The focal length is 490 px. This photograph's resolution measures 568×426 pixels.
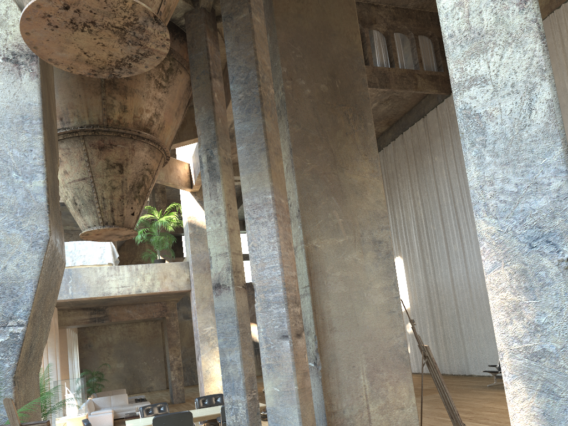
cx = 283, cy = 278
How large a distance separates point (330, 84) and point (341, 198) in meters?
1.37

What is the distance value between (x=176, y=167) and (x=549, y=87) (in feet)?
34.7

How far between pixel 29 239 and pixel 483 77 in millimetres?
3789

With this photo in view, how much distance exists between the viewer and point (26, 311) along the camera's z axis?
160 inches

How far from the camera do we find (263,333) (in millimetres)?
4314

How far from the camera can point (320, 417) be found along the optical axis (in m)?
5.10

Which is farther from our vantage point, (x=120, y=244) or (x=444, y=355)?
(x=120, y=244)

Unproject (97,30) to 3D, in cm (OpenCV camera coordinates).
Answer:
(-107, -143, 279)

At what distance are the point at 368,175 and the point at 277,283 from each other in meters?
2.09

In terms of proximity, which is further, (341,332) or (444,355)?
(444,355)

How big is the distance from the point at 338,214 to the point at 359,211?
0.88ft

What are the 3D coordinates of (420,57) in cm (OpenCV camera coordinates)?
(420, -681, 1503)

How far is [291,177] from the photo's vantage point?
540 cm

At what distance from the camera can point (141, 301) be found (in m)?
17.7

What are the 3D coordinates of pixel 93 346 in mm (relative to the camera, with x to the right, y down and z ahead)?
(-10144, 3593, 25951)

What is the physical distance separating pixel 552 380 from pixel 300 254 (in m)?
3.83

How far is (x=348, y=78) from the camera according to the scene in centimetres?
575

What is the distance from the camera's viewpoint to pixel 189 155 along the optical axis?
1215cm

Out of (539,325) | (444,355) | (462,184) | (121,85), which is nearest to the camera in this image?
(539,325)

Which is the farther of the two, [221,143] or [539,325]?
[221,143]

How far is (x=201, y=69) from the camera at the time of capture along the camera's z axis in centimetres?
645

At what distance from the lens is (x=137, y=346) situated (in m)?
26.7

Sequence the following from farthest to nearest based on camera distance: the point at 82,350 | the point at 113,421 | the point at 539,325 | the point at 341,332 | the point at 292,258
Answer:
the point at 82,350
the point at 113,421
the point at 341,332
the point at 292,258
the point at 539,325
